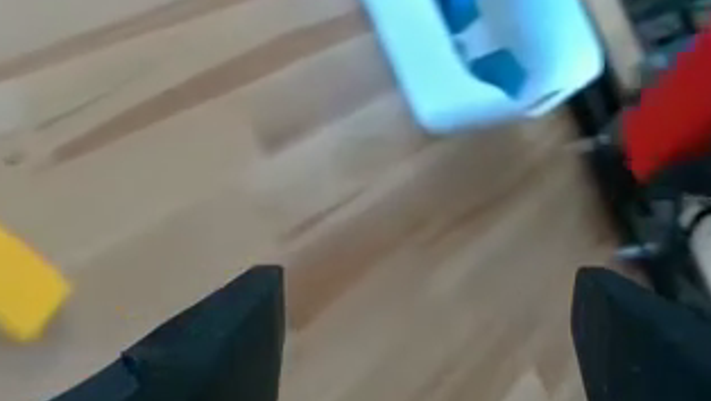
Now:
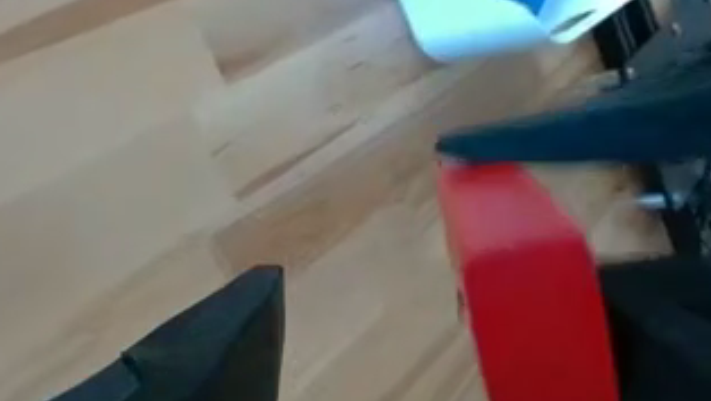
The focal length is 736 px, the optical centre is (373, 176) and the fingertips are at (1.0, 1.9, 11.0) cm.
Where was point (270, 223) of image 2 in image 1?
[304, 264]
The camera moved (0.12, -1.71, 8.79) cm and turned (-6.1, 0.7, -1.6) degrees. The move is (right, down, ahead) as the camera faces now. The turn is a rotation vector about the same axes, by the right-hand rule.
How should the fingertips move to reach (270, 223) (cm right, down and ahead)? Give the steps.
Match in image 1: (304, 264)
Lens distortion: small
Corrected for the turn = (304, 264) rotated by (6.1, -0.7, 1.6) degrees = (294, 183)
Disparity in y = 183 − 223 = -40 px
Pixels from centre = 183 − 176 = 7 px
Depth = (focal length × move down − pixels from centre × move ahead) / disparity = (736 × (-1.71) − 7 × 8.79) / (-40) = (-1258.56 − 61.53) / (-40) = -1320.09 / (-40) = 33.0 cm
Right of the camera = (x − centre x) × depth / focal length = (270 − 373) × 33.0 / 736 = -4.6 cm
Down from the camera = (y − centre y) × depth / focal length = (223 − 176) × 33.0 / 736 = 2.1 cm
Offset = (right, down, depth) − fingertips = (-4.6, 2.1, 33.0) − (1.0, 1.9, 11.0) = (-5.6, 0.2, 22.0) cm
Is that point where the fingertips would close? no
